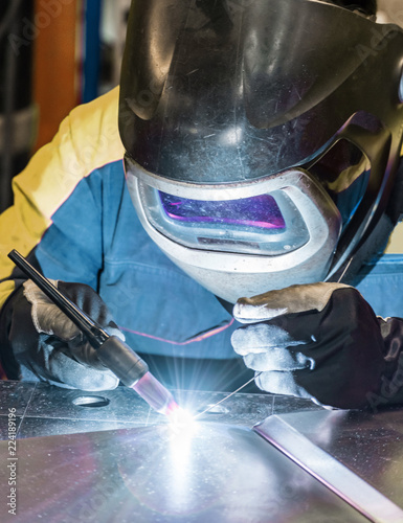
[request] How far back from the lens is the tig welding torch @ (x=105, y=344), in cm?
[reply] Approximately 86.2 centimeters.
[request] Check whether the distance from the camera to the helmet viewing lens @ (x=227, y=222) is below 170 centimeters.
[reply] Yes.
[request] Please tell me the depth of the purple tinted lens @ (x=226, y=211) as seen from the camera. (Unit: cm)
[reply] Estimated at 96.0 centimeters.
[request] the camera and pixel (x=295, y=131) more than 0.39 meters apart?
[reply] Yes.
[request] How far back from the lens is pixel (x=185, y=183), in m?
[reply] Somewhere near 0.918 meters.
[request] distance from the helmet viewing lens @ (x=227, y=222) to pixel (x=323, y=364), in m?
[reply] Around 0.153 meters, point to point.
